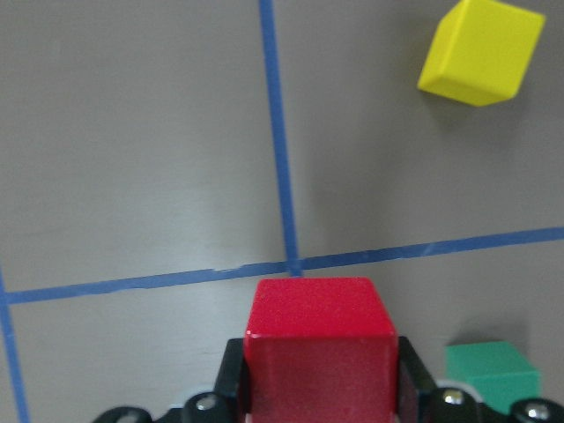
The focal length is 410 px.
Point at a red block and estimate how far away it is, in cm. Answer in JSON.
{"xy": [322, 337], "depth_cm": 13.1}
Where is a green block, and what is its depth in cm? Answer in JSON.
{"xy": [494, 367], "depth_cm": 28.2}
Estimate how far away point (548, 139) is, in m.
0.292
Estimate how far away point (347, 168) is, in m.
0.294
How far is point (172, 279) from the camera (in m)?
0.310
